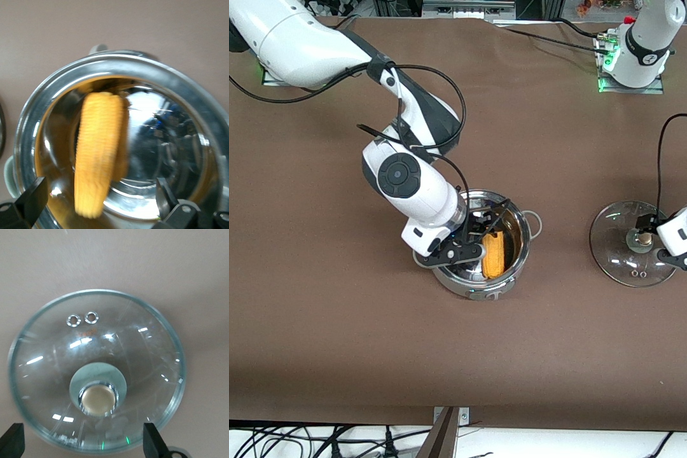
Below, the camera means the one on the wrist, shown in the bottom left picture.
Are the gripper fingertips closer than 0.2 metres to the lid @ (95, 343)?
Yes
